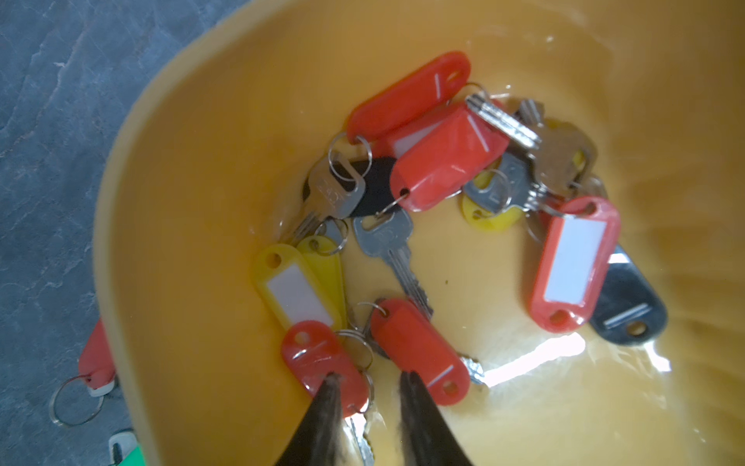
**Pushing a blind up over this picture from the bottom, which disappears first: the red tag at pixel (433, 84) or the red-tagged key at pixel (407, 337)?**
The red-tagged key.

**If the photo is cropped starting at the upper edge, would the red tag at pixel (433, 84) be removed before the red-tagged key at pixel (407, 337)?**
Yes.

